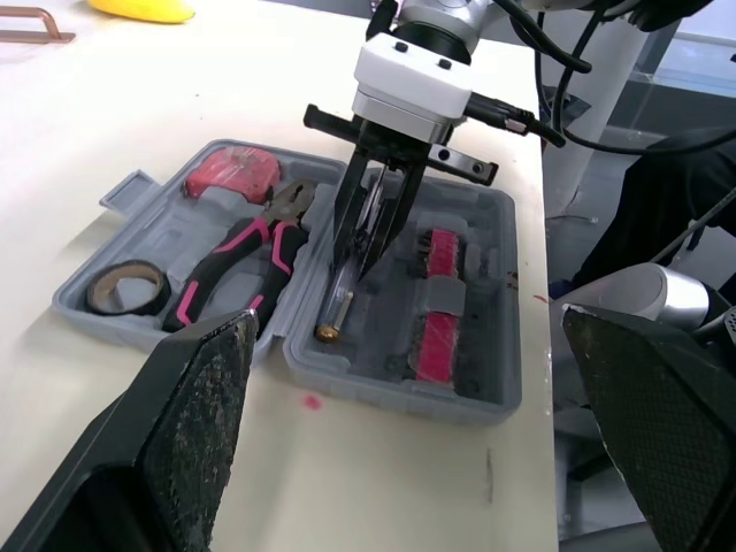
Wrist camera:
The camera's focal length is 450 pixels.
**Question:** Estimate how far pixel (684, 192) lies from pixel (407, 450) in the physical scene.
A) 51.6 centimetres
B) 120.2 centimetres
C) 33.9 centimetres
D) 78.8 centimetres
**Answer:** D)

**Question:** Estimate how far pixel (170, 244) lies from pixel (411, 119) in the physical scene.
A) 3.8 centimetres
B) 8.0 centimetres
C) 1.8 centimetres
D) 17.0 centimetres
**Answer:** D)

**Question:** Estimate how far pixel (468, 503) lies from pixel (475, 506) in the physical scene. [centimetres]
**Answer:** 0.3 centimetres

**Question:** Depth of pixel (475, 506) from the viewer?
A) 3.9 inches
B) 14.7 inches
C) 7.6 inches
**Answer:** C)

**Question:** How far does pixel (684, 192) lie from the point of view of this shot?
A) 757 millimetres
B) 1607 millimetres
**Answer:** A)

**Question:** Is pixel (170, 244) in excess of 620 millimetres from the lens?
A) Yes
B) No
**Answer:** B)

